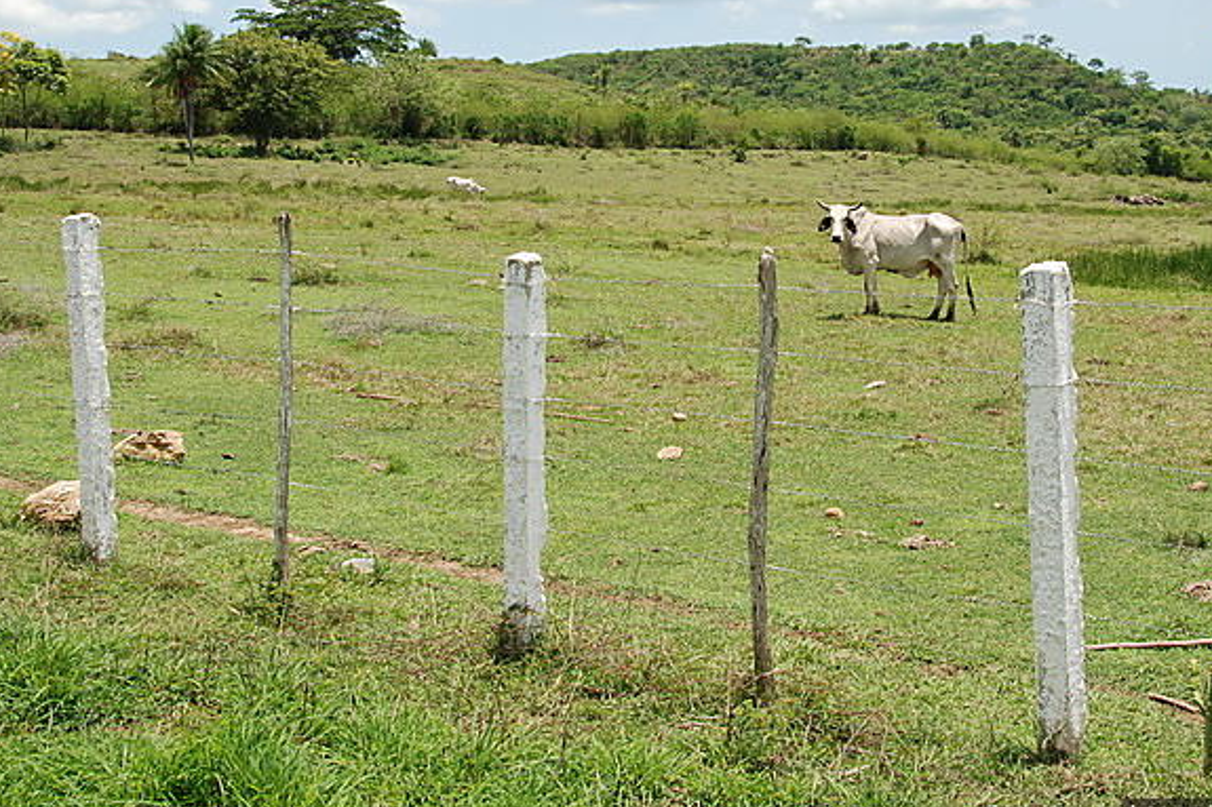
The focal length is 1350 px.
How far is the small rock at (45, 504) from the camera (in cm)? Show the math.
Opposite edges: (18, 507), (80, 507)
Actual span ~ 35.3 cm
Span in pixels = 80 - 18 = 62 px
Depth = focal length * actual span / span in pixels = 1350 * 35.3 / 62 = 768.6 cm
